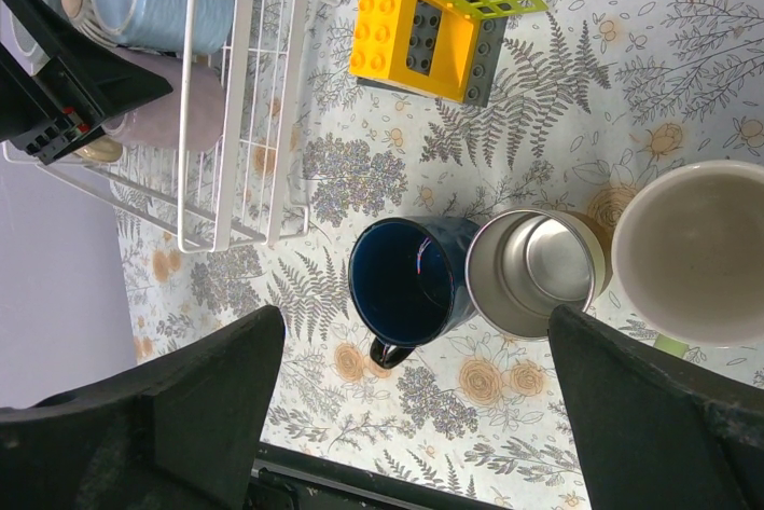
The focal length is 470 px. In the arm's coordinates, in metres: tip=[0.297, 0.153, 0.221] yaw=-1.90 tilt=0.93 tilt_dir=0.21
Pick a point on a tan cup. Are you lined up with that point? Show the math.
Tan cup: at (723, 239)
Going straight down, the gripper lands at: (594, 251)
Offset right in the image ≈ 0.076 m
Offset up in the image ≈ 0.011 m
Image right, in the arm's axes = (cos(yaw), sin(yaw)) = (cos(-1.90), sin(-1.90)) = (-0.323, -0.946)
Image up, in the arm's axes = (-sin(yaw), cos(yaw)) = (0.946, -0.323)
Move = offset right · image right + offset up · image up = 0.076 · (-0.323, -0.946) + 0.011 · (0.946, -0.323) = (-0.014, -0.075) m
Target = tip + move = (0.297, 0.153) + (-0.014, -0.075) = (0.283, 0.078) m
Length of the move = √((-0.014)² + (-0.075)²) = 0.076 m
Lined up (within 0.02 m)? 0.076 ≥ 0.02, so no
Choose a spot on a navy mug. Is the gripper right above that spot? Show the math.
Navy mug: at (408, 289)
Going straight down, the gripper lands at: (594, 251)
Offset right in the image ≈ -0.141 m
Offset up in the image ≈ -0.036 m
Image right, in the arm's axes = (cos(yaw), sin(yaw)) = (cos(-1.90), sin(-1.90)) = (-0.323, -0.946)
Image up, in the arm's axes = (-sin(yaw), cos(yaw)) = (0.946, -0.323)
Move = offset right · image right + offset up · image up = -0.141 · (-0.323, -0.946) + (-0.036) · (0.946, -0.323) = (0.011, 0.145) m
Target = tip + move = (0.297, 0.153) + (0.011, 0.145) = (0.308, 0.298) m
Length of the move = √(0.011² + 0.145²) = 0.145 m
Lined up (within 0.02 m)? 0.145 ≥ 0.02, so no
